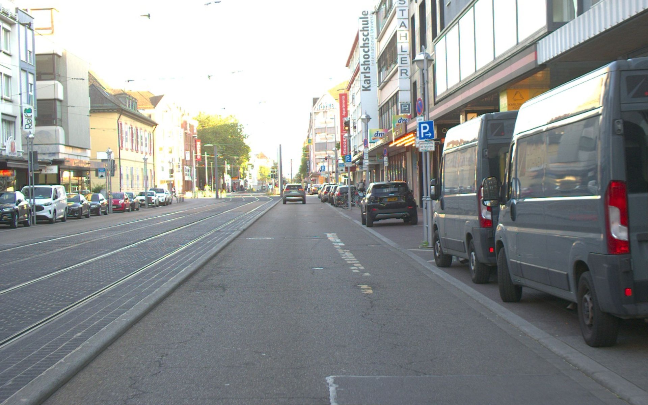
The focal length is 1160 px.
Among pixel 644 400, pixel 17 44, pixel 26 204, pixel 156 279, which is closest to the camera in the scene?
pixel 644 400

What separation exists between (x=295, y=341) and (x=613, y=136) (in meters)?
3.66

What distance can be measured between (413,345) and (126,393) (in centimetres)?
339

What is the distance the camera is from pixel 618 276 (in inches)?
372

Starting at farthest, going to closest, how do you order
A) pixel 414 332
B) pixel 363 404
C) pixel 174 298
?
pixel 174 298
pixel 414 332
pixel 363 404

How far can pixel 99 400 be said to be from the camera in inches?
322

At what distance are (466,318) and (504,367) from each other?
3.52m

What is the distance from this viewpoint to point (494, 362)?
990 centimetres

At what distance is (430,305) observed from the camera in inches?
567

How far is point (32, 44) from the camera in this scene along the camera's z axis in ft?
232

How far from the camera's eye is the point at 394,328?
12037mm

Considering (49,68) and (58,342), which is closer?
(58,342)

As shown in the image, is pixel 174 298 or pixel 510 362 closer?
pixel 510 362

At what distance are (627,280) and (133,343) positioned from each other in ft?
15.2

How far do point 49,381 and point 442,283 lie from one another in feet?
32.1

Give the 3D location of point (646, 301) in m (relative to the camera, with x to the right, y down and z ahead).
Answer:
(2.60, 0.82, 9.25)

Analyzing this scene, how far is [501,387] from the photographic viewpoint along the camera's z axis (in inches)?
340

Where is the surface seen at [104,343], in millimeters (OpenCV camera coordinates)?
(-1988, 1314, 10572)

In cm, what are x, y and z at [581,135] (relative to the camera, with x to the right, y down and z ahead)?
(237, -57, 1057)

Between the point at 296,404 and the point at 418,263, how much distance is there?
45.0 feet

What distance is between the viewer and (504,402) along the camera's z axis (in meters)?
8.08

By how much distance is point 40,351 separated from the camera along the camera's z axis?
1004cm
